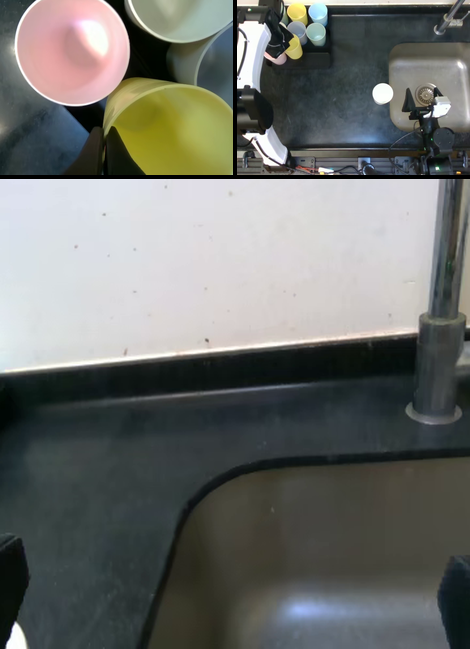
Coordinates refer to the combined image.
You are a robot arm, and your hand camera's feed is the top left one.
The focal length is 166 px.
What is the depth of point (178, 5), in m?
0.171
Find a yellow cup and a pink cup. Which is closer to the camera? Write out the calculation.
Yellow cup: at (175, 132), depth ≈ 14.1 cm
Pink cup: at (72, 48), depth ≈ 17.5 cm
Depths: 14.1 < 17.5
Answer: yellow cup
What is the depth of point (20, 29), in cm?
10.5
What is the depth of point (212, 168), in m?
0.110
